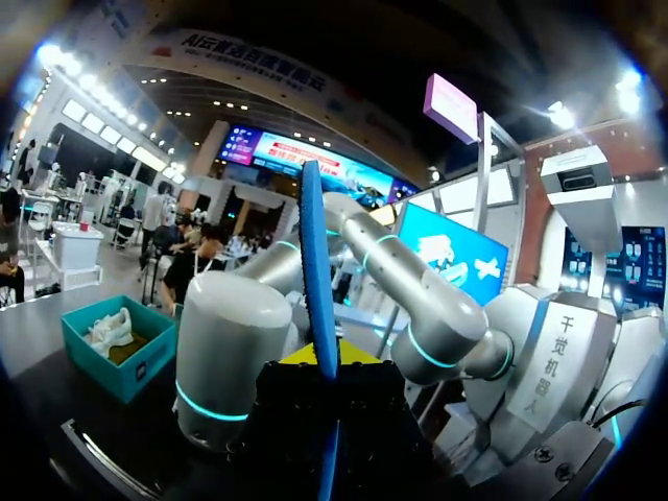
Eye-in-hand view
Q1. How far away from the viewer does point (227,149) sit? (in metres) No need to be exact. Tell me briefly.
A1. About 5.9 meters.

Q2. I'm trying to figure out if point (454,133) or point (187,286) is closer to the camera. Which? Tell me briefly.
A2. Point (187,286), I think.

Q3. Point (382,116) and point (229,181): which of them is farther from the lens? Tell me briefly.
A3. Point (229,181) sits farther back.

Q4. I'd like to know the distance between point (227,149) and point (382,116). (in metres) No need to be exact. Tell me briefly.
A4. Around 4.8 meters.

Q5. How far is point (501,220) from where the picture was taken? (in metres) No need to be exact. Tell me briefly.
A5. That's 2.3 meters.

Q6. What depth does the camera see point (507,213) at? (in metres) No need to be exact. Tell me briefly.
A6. Its depth is about 2.2 meters.

